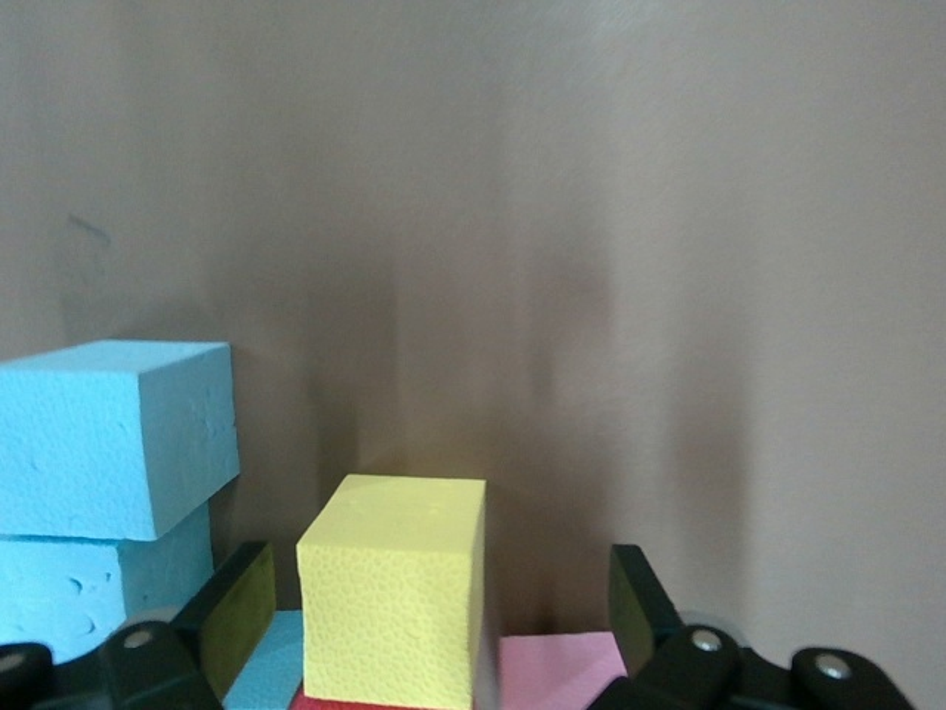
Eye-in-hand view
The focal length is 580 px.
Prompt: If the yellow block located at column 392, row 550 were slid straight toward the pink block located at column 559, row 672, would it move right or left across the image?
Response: right

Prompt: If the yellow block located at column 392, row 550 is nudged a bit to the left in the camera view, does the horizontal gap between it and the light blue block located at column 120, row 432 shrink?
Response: yes

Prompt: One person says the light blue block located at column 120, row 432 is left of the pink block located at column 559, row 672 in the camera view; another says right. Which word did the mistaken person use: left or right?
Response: right

